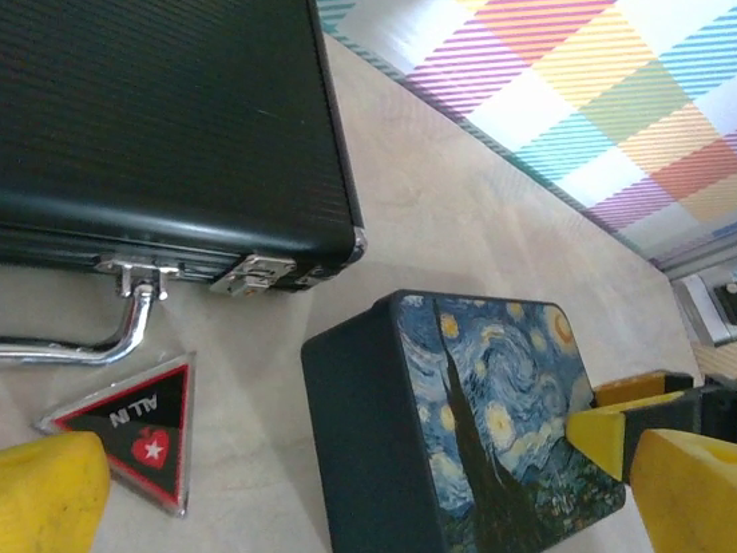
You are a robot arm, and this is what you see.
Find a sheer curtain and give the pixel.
I can't find the sheer curtain in this picture.
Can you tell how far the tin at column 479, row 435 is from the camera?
249 mm
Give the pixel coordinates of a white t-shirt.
This image doesn't seem to have a white t-shirt in it.
